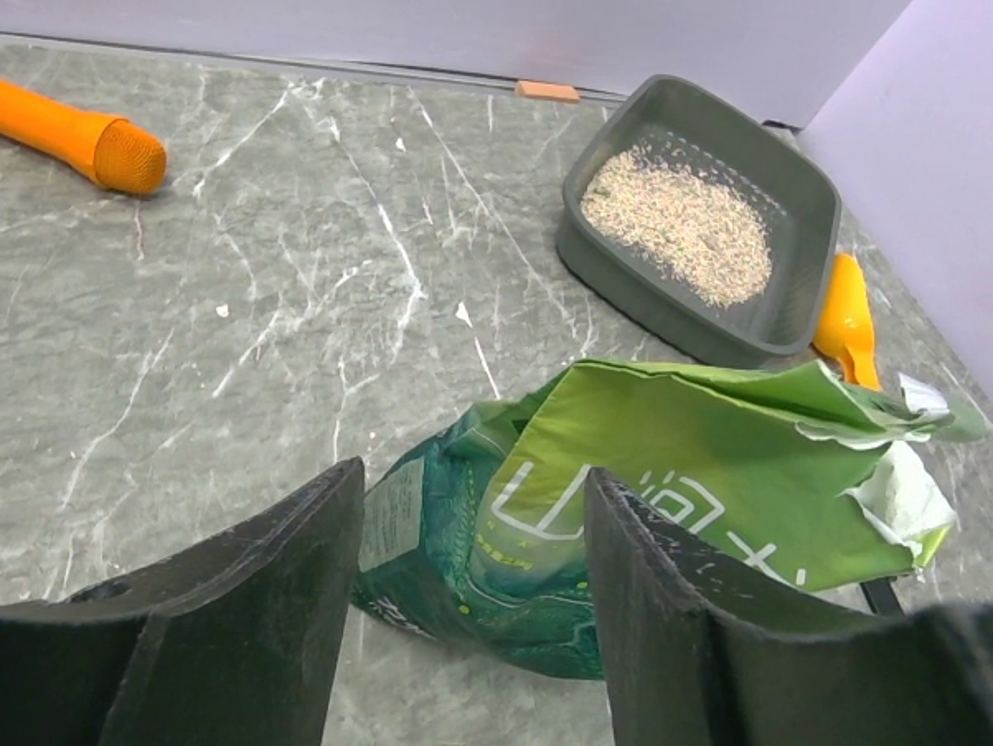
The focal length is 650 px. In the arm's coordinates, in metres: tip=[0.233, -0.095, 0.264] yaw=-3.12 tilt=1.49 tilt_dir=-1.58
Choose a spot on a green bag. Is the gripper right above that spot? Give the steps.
Green bag: at (789, 469)
Where the gripper would land: (326, 685)
Gap right in the image ≈ 0.123 m
Gap up in the image ≈ 0.038 m
Image right, in the arm's axes = (cos(yaw), sin(yaw)) = (cos(-3.12), sin(-3.12)) = (-1.000, -0.022)
Image up, in the arm's axes = (-sin(yaw), cos(yaw)) = (0.022, -1.000)
Move = gap right * image right + gap up * image up = 0.123 * (-1.000, -0.022) + 0.038 * (0.022, -1.000) = (-0.122, -0.041) m
Goal = tip + move = (0.233, -0.095) + (-0.122, -0.041) = (0.111, -0.136) m
Distance to move = sqrt((-0.122)^2 + (-0.041)^2) = 0.129 m
Lined up (within 0.02 m)? 0.129 >= 0.02, so no
